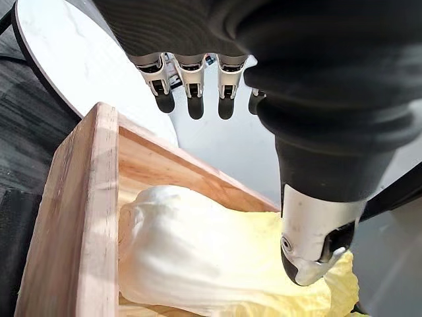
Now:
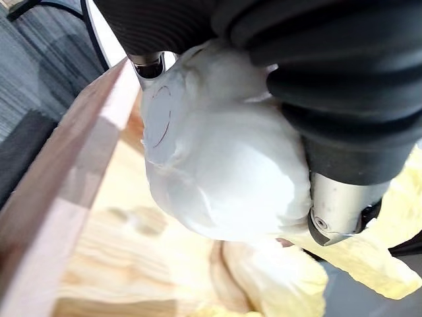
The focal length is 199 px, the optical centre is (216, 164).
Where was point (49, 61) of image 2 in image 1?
[4, 117]
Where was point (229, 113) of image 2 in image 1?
moved
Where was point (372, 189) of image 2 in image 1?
on the gripper
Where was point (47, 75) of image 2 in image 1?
[6, 132]
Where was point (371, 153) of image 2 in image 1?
on the gripper
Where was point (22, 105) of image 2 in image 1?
out of view
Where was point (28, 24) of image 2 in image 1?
out of view
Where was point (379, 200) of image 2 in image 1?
on the gripper
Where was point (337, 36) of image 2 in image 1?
on the gripper
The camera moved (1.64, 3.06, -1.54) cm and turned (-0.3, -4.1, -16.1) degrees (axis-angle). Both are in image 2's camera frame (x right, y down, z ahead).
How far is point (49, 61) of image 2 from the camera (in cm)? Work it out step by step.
In image 1: (4, 117)
Lens distortion: small
With the camera's turn undone = (4, 117) rotated by (0.3, 4.1, 16.1) degrees = (51, 68)
Shift in y = 68 - 61 = 7 px, too small to triangulate
Estimated depth: about 80.3 cm
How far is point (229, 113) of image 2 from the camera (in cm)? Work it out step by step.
In image 1: it moved, so can't triangulate
Estimated depth: about 7.3 cm
